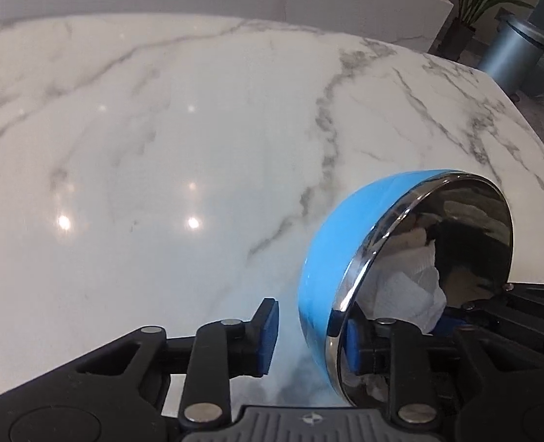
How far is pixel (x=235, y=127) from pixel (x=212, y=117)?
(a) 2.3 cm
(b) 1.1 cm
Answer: a
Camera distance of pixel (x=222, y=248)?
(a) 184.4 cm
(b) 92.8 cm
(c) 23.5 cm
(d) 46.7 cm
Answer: c
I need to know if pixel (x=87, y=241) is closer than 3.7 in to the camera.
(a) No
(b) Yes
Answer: a
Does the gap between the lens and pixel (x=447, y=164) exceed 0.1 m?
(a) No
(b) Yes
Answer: b
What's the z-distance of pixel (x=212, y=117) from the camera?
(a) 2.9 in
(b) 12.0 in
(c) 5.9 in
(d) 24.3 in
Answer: b
